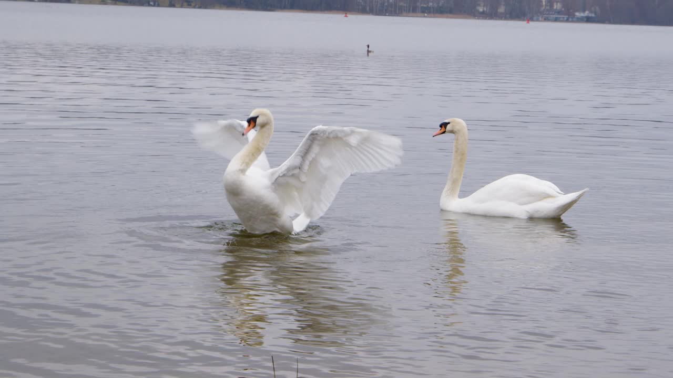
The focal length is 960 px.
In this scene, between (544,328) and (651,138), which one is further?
(651,138)

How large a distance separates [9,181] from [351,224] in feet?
17.3

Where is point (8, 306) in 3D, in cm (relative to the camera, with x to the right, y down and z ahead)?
(-289, 104, 842)

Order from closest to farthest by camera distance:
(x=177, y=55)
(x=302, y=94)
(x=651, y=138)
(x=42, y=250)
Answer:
(x=42, y=250), (x=651, y=138), (x=302, y=94), (x=177, y=55)

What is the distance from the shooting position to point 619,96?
34.0 m

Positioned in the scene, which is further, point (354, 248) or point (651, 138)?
point (651, 138)

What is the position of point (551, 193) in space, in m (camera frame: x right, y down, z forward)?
(2.94, 0.06, 13.08)

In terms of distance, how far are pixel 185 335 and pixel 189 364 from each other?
635 mm

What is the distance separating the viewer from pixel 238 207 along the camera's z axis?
11242 mm

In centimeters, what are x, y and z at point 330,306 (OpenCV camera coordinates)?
(-5, 109, 888)

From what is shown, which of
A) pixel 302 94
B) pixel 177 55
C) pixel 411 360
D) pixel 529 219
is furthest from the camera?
pixel 177 55

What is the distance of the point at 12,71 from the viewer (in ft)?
112

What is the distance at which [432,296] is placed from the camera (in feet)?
30.3

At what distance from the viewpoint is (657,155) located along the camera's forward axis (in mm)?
19156

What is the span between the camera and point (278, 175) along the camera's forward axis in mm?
11117

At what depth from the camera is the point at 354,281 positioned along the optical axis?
9719 millimetres

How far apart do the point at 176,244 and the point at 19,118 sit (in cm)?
1153

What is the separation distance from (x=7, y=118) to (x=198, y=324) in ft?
47.5

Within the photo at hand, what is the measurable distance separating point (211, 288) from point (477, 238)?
402cm

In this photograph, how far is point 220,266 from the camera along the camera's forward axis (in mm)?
10133

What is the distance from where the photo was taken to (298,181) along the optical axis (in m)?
11.3

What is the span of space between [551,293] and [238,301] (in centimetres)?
308

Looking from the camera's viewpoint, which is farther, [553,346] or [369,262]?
[369,262]
